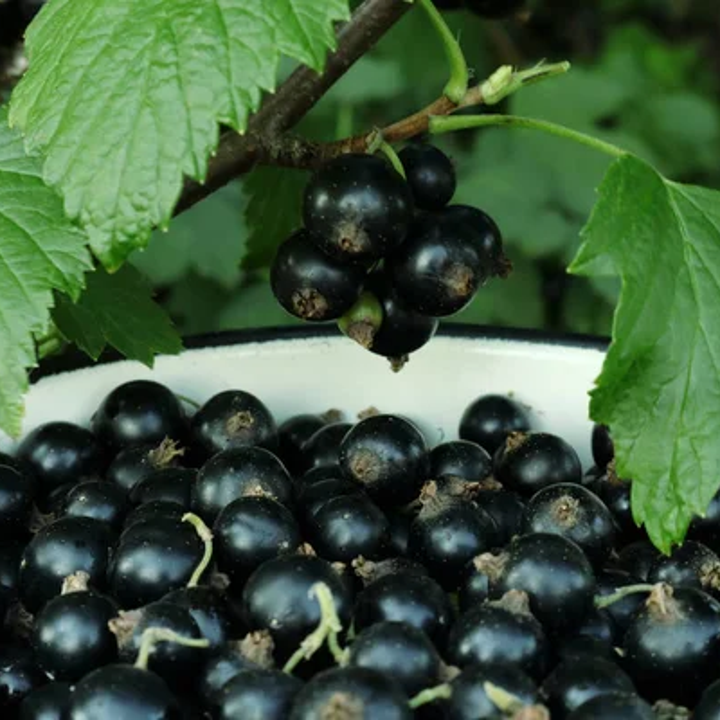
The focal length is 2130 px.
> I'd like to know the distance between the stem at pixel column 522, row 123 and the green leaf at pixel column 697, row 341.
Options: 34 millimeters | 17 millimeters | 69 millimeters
34 millimeters
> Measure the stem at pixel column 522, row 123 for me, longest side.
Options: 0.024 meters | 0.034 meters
0.024 meters
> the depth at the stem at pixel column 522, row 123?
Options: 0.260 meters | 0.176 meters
0.260 meters
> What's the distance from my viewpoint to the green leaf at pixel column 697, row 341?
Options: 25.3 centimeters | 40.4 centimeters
25.3 centimeters
